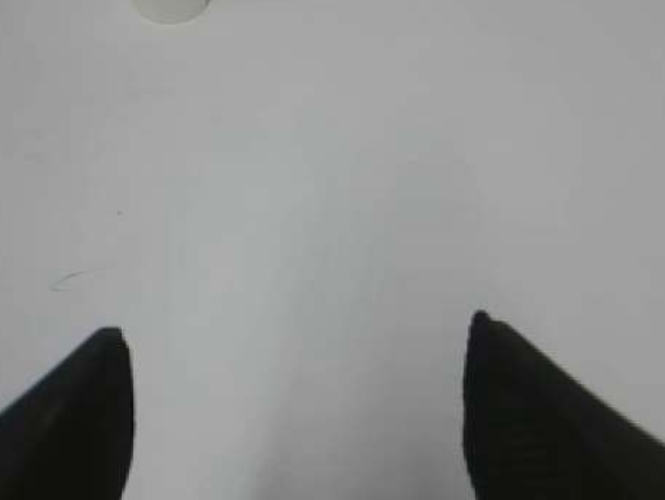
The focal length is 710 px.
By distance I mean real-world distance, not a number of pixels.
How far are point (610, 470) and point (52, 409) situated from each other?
66 mm

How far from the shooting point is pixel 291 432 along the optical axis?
33.9 cm

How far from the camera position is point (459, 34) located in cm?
50.4

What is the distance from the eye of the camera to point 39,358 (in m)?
0.349

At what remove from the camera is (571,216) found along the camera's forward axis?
1.381 feet

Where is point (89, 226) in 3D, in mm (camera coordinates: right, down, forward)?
(-136, -13, 394)

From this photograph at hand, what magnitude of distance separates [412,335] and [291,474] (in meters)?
0.093

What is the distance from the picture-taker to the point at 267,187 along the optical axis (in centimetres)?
41.7

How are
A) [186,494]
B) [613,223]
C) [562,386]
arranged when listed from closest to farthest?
1. [562,386]
2. [186,494]
3. [613,223]

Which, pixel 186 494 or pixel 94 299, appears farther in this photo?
pixel 94 299

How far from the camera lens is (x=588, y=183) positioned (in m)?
0.436

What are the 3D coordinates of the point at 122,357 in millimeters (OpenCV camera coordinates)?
(-33, 17, 112)

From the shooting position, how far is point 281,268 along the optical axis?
0.387 metres

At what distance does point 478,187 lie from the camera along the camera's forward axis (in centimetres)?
42.8

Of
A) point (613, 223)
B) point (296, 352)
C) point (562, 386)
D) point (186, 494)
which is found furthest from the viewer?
point (613, 223)

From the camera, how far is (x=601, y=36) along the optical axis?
1.679 ft

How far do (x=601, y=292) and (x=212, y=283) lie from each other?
0.210 m

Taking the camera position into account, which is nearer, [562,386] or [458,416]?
[562,386]

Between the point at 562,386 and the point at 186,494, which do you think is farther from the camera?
the point at 186,494

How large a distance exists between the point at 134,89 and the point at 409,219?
0.652 feet

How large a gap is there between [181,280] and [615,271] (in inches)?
9.35

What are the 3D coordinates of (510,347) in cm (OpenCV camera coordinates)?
(2.6, 1.4, 10.7)
